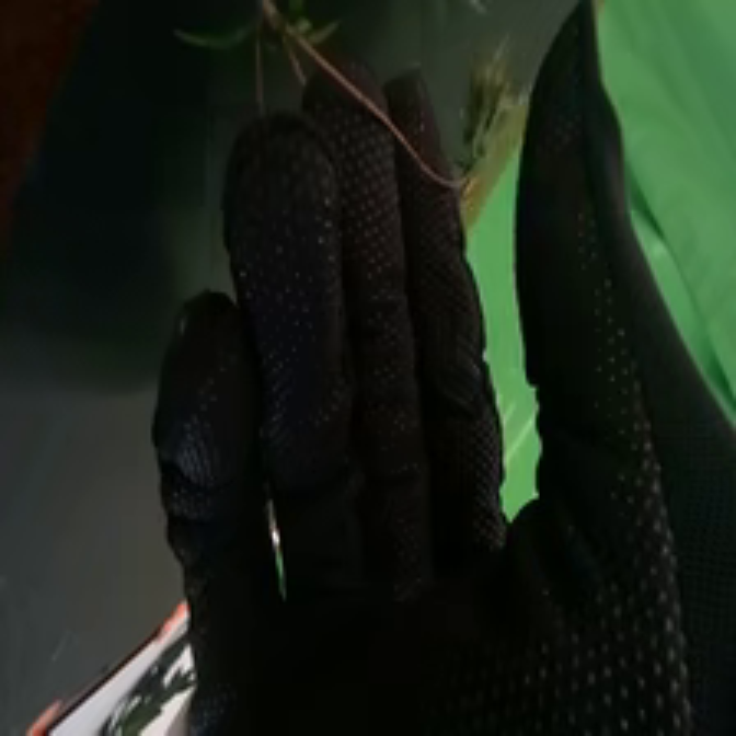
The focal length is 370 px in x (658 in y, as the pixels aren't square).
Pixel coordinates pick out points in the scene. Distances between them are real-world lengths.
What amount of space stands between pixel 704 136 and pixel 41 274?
1382mm

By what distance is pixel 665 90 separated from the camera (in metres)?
1.019

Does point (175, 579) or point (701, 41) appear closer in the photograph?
point (175, 579)

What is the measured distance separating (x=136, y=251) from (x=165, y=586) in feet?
0.532

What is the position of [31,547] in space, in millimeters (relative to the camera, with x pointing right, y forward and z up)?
(-102, 110, -31)

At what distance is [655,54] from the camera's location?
3.353ft

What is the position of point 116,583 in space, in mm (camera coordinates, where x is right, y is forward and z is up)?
(-112, 161, -54)

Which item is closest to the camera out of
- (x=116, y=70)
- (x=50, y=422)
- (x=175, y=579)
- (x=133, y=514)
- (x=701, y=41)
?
(x=116, y=70)

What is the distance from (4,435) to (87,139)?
4.7cm

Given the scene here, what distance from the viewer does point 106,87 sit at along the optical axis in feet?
0.216

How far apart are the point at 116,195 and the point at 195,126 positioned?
1.8 cm

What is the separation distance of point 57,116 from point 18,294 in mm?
24

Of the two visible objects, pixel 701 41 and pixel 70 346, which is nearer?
pixel 70 346

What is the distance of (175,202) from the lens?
0.089m

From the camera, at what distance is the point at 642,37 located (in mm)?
1029

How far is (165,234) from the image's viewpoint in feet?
0.299

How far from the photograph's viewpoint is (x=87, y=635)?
0.543ft

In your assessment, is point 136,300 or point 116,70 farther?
point 136,300

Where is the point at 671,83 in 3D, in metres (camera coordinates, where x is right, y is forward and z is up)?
(0.828, 1.014, 0.437)

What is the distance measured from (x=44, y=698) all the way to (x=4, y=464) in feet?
0.379

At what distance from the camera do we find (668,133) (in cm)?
102.1

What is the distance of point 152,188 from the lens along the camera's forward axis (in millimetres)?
83

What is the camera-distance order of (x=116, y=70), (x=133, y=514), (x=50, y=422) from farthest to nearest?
(x=133, y=514) > (x=50, y=422) > (x=116, y=70)
